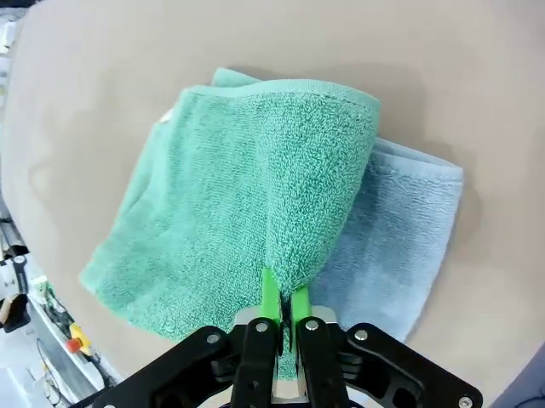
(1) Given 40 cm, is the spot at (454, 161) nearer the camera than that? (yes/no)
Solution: yes
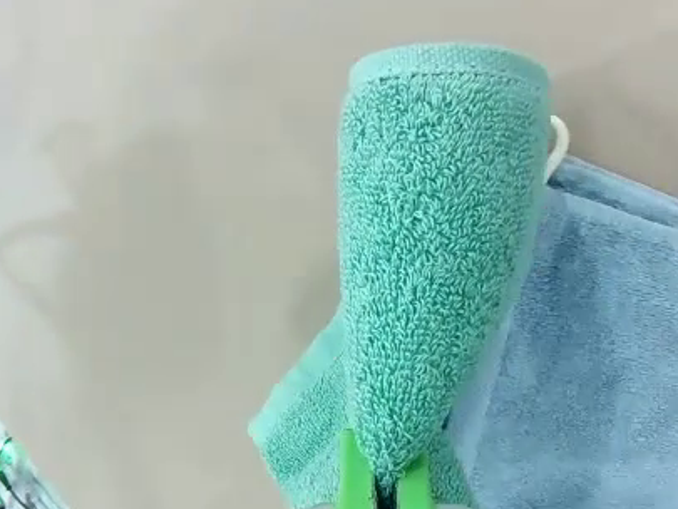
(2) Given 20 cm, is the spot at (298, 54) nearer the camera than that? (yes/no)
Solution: no
